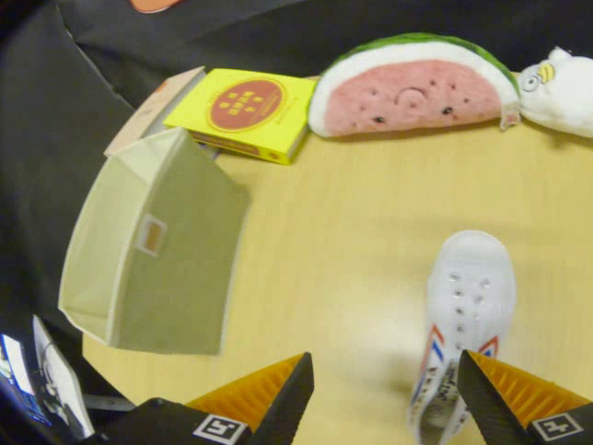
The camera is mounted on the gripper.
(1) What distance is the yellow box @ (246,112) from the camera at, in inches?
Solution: Around 18.0 inches.
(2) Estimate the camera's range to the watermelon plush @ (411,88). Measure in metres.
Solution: Around 0.304 metres.
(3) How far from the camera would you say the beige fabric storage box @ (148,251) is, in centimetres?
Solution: Around 28.4 centimetres.
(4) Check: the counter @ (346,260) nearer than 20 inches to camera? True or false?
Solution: True.
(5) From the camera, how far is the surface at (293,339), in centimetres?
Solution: Around 30.9 centimetres.
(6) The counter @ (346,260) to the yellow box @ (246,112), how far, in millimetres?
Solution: Around 319 millimetres.
